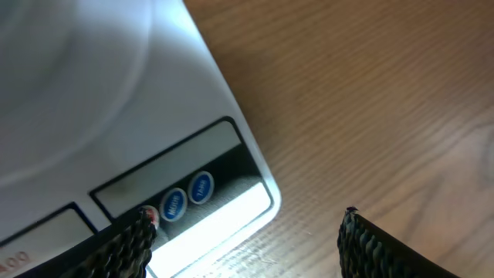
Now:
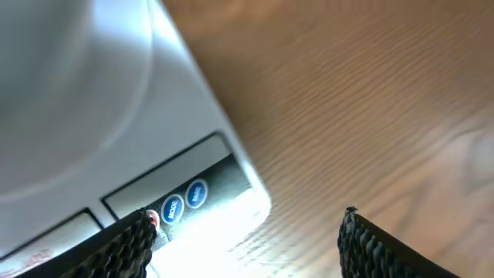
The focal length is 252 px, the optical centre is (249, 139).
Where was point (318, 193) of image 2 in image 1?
[330, 187]
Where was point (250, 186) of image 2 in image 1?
[260, 179]
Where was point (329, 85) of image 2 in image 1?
[347, 69]
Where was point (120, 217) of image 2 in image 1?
[113, 214]
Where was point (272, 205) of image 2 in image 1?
[282, 200]
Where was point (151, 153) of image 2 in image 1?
[150, 140]
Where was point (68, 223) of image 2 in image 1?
[50, 221]
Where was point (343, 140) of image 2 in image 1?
[358, 131]
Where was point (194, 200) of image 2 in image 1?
[198, 194]
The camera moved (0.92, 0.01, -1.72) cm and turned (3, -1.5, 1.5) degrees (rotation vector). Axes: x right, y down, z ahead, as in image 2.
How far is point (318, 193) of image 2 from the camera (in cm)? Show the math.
In image 1: (330, 187)
Lens distortion: small
With the camera's turn undone = (330, 187) rotated by (-3, 1.5, -1.5) degrees = (340, 199)
Disparity in x = 340 - 318 = 22 px
Pixels from centre = 340 - 249 = 91 px
Depth = (focal length × move right - pixels from centre × move ahead) / disparity = (252 × 0.92 - 91 × (-1.72)) / 22 = (231.84 - (-156.52)) / 22 = 388.36 / 22 = 17.7 cm
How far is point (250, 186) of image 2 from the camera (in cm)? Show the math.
In image 1: (260, 179)
Lens distortion: small
With the camera's turn undone = (260, 179) rotated by (-3, 1.5, -1.5) degrees = (268, 192)
Disparity in x = 268 - 250 = 18 px
Pixels from centre = 268 - 249 = 19 px
Depth = (focal length × move right - pixels from centre × move ahead) / disparity = (252 × 0.92 - 19 × (-1.72)) / 18 = (231.84 - (-32.68)) / 18 = 264.52 / 18 = 14.7 cm
